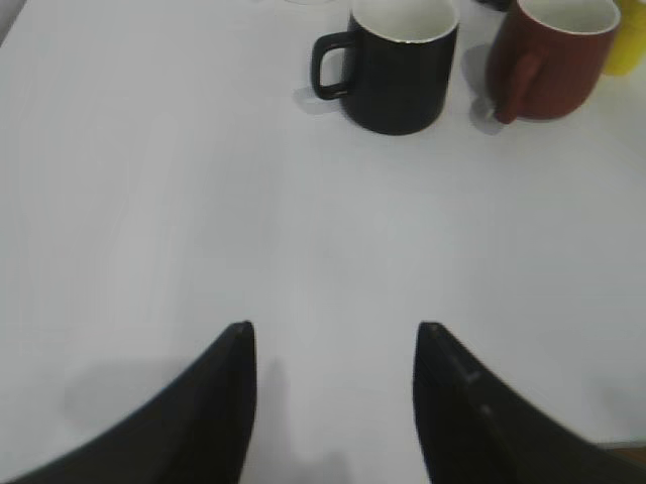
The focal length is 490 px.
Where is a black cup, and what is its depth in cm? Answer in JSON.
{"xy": [398, 42], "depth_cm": 34.8}
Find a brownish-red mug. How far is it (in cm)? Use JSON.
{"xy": [552, 44], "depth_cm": 36.9}
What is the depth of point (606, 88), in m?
0.456
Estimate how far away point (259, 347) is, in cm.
29.8
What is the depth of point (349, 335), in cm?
30.4
